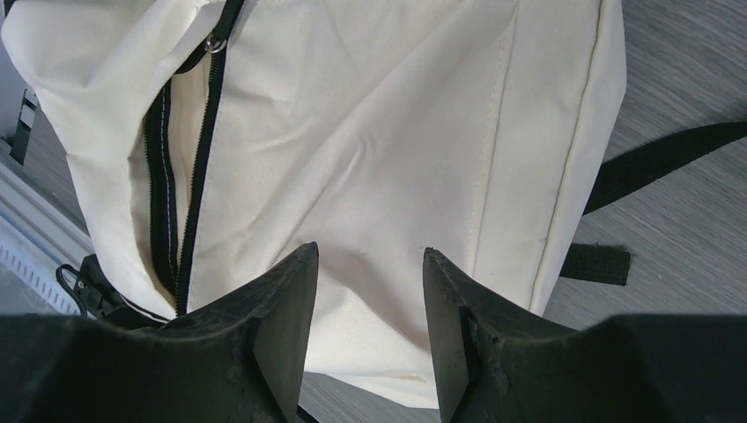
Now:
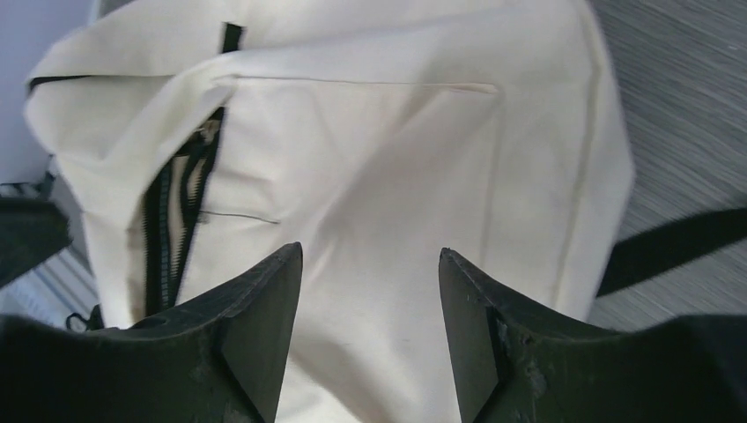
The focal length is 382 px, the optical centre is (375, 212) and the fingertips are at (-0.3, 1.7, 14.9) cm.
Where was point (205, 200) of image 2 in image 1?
[216, 122]
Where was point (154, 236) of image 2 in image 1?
[157, 166]
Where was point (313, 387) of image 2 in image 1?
[337, 287]
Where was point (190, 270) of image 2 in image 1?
[208, 194]
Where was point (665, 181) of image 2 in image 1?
[648, 103]
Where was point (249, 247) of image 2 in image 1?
[268, 166]
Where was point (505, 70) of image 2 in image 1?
out of view
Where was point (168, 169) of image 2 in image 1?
[167, 89]
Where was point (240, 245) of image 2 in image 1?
[257, 165]
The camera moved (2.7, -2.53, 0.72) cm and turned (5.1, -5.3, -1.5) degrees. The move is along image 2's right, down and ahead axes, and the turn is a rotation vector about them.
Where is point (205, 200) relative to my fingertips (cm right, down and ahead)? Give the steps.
In image 1: (216, 122)
Lens distortion: small
Corrected for the turn = (216, 122) rotated by (-5.1, 5.3, 1.5) degrees = (260, 156)
Disparity in x = 260 - 205 = 55 px
Pixels from centre = 260 - 375 = -115 px
Depth = (focal length * move right - pixels from centre * move ahead) / disparity = (382 * 2.7 - (-115) * 0.72) / 55 = (1031.4 - (-82.8)) / 55 = 1114.2 / 55 = 20.3 cm
Right of the camera = (x - centre x) * depth / focal length = (205 - 375) * 20.3 / 382 = -9.0 cm
Down from the camera = (y - centre y) * depth / focal length = (200 - 212) * 20.3 / 382 = -0.6 cm
Offset = (right, down, depth) - fingertips = (-9.0, -0.6, 20.3) - (-0.3, 1.7, 14.9) = (-8.7, -2.3, 5.4) cm
Between the fingers? no
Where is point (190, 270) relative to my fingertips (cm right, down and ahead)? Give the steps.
In image 1: (208, 194)
Lens distortion: small
Corrected for the turn = (208, 194) rotated by (-5.1, 5.3, 1.5) degrees = (249, 224)
Disparity in x = 249 - 190 = 59 px
Pixels from centre = 249 - 375 = -126 px
Depth = (focal length * move right - pixels from centre * move ahead) / disparity = (382 * 2.7 - (-126) * 0.72) / 59 = (1031.4 - (-90.72)) / 59 = 1122.12 / 59 = 19.0 cm
Right of the camera = (x - centre x) * depth / focal length = (190 - 375) * 19.0 / 382 = -9.2 cm
Down from the camera = (y - centre y) * depth / focal length = (270 - 212) * 19.0 / 382 = 2.9 cm
Offset = (right, down, depth) - fingertips = (-9.2, 2.9, 19.0) - (-0.3, 1.7, 14.9) = (-8.9, 1.2, 4.1) cm
Between the fingers? no
